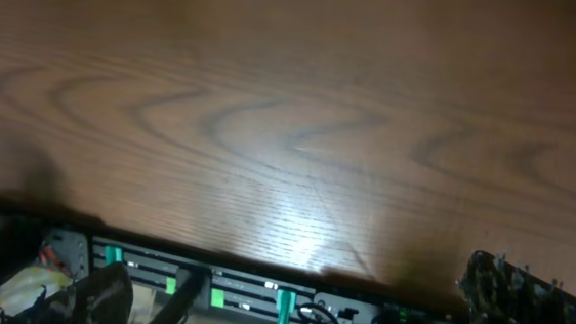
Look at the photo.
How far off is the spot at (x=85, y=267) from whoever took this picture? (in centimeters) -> I'd estimate 43.0 centimeters.
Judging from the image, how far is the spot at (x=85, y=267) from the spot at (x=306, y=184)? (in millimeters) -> Just about 313 millimeters.
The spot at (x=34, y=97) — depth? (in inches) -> 16.6 inches.
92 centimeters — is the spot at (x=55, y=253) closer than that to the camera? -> Yes.
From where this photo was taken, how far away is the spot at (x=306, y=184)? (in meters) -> I'd estimate 0.377 meters.
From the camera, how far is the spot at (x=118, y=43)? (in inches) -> The spot at (x=118, y=43) sits about 15.1 inches away.
